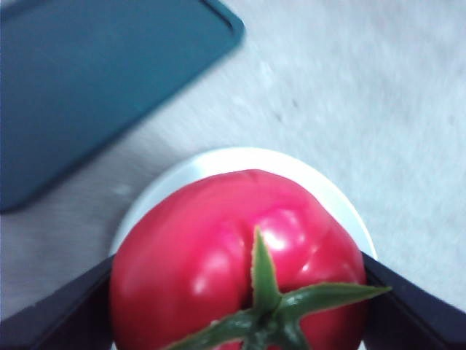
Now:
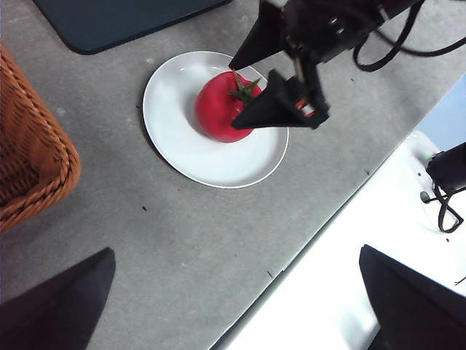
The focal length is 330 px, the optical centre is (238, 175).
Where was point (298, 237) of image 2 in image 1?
out of view
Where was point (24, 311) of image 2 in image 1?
on the gripper
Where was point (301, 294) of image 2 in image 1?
out of view
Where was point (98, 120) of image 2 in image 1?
hidden
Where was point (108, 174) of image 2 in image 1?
out of view
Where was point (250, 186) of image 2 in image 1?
out of view
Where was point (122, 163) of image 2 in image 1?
out of view
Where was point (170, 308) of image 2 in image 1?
out of view
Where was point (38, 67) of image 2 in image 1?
out of view
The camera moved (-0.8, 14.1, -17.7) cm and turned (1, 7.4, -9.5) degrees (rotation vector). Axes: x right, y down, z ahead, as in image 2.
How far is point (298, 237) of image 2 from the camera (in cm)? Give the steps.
Same point in image 1: out of view, so can't triangulate
Depth by eye ≈ 41.2 cm
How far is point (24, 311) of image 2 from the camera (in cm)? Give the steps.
Same point in image 1: it moves with the camera, so can't triangulate
Depth by eye ≈ 8.0 cm
